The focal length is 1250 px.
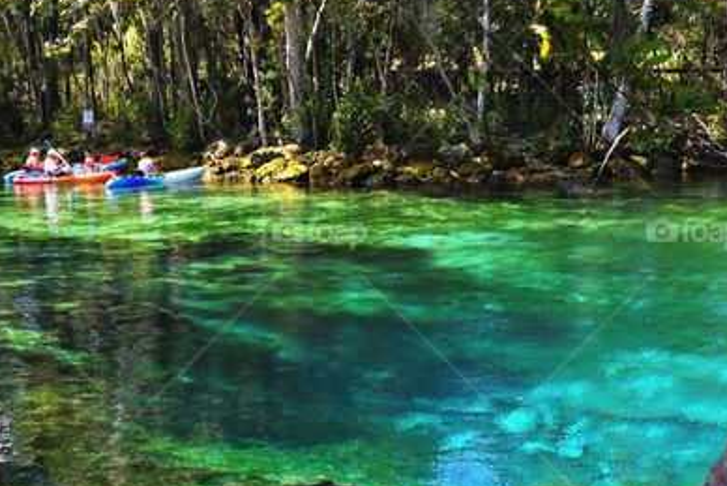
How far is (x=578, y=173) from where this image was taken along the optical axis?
31.7m

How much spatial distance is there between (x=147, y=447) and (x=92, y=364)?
3.29 meters

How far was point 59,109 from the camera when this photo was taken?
46666 mm

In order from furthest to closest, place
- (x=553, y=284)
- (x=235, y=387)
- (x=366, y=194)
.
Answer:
(x=366, y=194) → (x=553, y=284) → (x=235, y=387)

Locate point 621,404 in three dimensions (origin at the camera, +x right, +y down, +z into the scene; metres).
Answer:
(2.50, 1.57, 12.30)

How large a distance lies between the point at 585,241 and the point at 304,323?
26.0ft

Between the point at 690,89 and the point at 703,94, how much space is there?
52 millimetres

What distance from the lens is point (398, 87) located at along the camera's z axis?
119 ft

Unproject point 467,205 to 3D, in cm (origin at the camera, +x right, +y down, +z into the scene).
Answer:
(226, -82, 2758)

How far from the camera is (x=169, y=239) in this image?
78.0ft

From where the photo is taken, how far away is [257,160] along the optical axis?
113ft

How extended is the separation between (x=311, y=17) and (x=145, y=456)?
84.6 ft

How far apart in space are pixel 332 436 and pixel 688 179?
23187 mm

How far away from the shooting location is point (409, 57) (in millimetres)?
33807

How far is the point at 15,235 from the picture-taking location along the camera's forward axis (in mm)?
25009

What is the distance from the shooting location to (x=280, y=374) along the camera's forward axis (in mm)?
13339

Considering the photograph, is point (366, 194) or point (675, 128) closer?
point (675, 128)

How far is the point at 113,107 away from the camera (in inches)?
1811

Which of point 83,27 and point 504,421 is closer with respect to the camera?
point 504,421

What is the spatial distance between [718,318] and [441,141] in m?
18.2

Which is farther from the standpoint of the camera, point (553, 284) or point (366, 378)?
point (553, 284)

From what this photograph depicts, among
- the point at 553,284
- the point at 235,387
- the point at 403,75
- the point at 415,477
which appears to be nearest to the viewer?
the point at 415,477

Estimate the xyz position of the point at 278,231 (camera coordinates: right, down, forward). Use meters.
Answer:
(-1.66, -0.22, 24.11)
